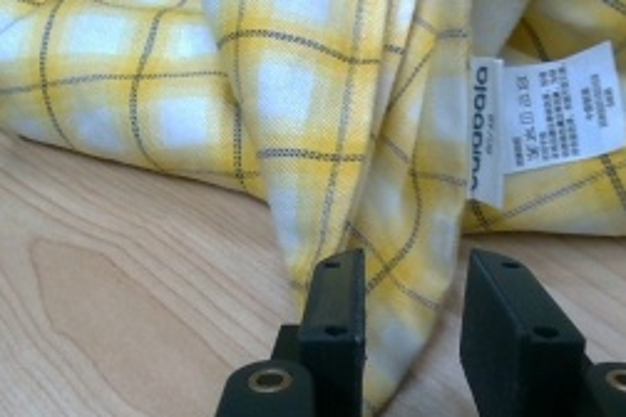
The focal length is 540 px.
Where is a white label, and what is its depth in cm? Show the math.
Position in the image: (562, 95)
Opposite edges: (548, 64), (567, 159)
Apparent size = sqrt((567 - 548)**2 + (159 - 64)**2) = 97 px
Real size ~ 2.4 cm
Distance = focal length * real size / apparent size = 540 * 2.4 / 97 = 13.4 cm
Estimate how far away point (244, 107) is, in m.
0.12
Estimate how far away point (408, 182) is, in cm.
11.7
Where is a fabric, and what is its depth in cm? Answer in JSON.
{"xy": [269, 85], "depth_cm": 11.9}
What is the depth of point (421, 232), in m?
0.12
